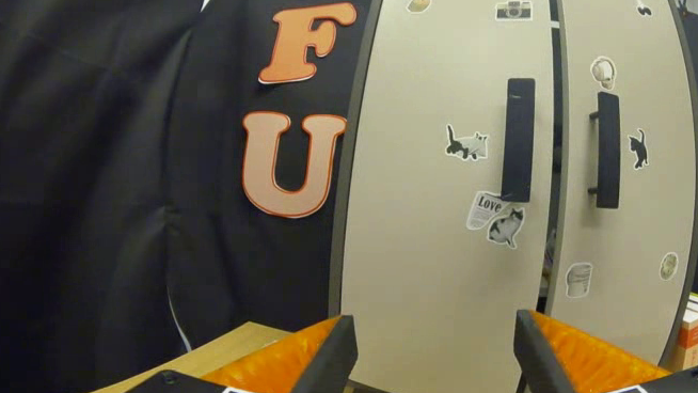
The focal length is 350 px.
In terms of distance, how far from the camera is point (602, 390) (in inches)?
2.59

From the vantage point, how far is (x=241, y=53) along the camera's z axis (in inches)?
39.90

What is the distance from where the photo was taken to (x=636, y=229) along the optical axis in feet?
0.943

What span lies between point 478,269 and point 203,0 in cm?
137.1

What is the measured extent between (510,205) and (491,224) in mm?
31

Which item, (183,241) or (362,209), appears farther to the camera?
(183,241)

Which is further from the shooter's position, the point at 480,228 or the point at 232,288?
the point at 232,288

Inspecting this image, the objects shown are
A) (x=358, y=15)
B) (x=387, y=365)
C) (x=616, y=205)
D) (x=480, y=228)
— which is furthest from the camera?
(x=358, y=15)

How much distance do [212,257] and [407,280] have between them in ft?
2.715

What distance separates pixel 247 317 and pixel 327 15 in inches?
43.66

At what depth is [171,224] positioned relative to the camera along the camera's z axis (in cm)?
95.8

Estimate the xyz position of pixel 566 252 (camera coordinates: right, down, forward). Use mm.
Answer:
(216, 72, 293)

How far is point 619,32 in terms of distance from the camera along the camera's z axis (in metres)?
0.276

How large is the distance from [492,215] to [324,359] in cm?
26.9

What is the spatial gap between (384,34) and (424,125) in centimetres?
16.6

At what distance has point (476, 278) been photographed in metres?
0.341

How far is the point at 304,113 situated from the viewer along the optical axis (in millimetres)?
938

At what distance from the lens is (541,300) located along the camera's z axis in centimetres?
30.8

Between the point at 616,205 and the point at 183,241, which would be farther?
the point at 183,241

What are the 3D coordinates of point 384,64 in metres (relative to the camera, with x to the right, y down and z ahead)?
(0.040, -0.192, 0.410)

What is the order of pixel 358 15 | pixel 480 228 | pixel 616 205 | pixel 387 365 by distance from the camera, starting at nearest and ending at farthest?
pixel 616 205 < pixel 480 228 < pixel 387 365 < pixel 358 15

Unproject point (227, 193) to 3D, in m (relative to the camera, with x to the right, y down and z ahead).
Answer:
(-0.381, -0.002, 1.021)

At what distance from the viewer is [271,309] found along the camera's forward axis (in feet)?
3.258
